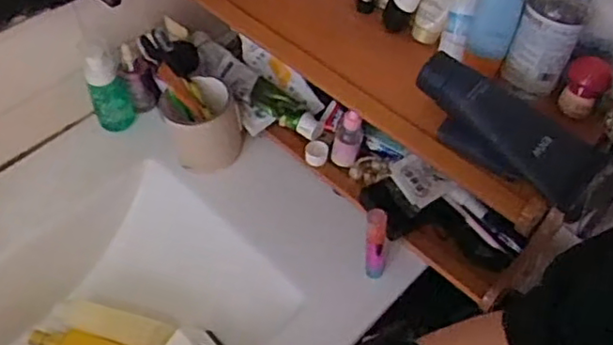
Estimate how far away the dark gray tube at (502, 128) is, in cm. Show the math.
Endpoints: (424, 64), (588, 186)
True size: about 18.2 cm
Size in the image = sqrt((588 - 424)^2 + (186 - 64)^2) = 204 px
Focal length: about 630 px
Distance from the camera = focal length * true size / size in the image = 630 * 18.2 / 204 = 56.2 cm
